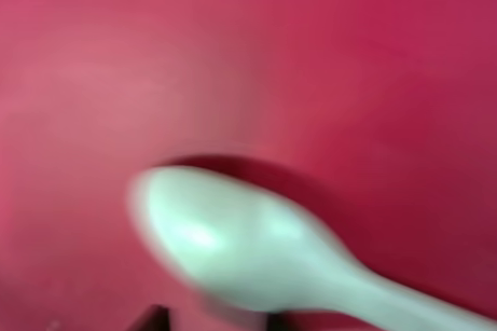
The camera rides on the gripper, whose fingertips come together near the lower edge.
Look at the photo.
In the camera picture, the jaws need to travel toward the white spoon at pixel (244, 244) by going up.
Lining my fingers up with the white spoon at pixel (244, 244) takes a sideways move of 7 millimeters to the right.
